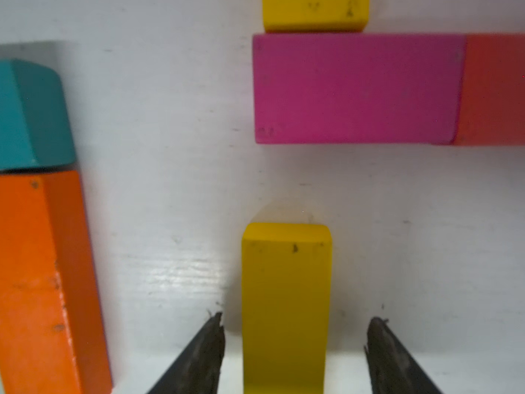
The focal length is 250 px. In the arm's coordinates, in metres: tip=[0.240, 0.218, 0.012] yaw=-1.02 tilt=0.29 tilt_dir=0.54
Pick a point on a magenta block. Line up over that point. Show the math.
Magenta block: pixel (344, 89)
Where the gripper would land: (300, 334)
Error right in the picture ≈ 0.010 m
Error up in the picture ≈ 0.082 m
Picture right, in the arm's axes = (cos(yaw), sin(yaw)) = (cos(-1.02), sin(-1.02)) = (0.523, -0.852)
Picture up, in the arm's axes = (-sin(yaw), cos(yaw)) = (0.852, 0.523)
Move = error right × picture right + error up × picture up = 0.010 × (0.523, -0.852) + 0.082 × (0.852, 0.523) = (0.075, 0.034) m
New position = tip + move = (0.240, 0.218) + (0.075, 0.034) = (0.315, 0.252) m
Distance to move = √(0.075² + 0.034²) = 0.082 m
Lined up already (within 0.02 m)? 0.082 ≥ 0.02, so no
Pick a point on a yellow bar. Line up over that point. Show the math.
Yellow bar: pixel (284, 251)
Where the gripper would land: (300, 334)
Error right in the picture ≈ -0.006 m
Error up in the picture ≈ 0.034 m
Picture right, in the arm's axes = (cos(yaw), sin(yaw)) = (cos(-1.02), sin(-1.02)) = (0.523, -0.852)
Picture up, in the arm's axes = (-sin(yaw), cos(yaw)) = (0.852, 0.523)
Move = error right × picture right + error up × picture up = -0.006 × (0.523, -0.852) + 0.034 × (0.852, 0.523) = (0.026, 0.023) m
New position = tip + move = (0.240, 0.218) + (0.026, 0.023) = (0.266, 0.241) m
Distance to move = √(0.026² + 0.023²) = 0.035 m
Lined up already (within 0.02 m)? 0.035 ≥ 0.02, so no
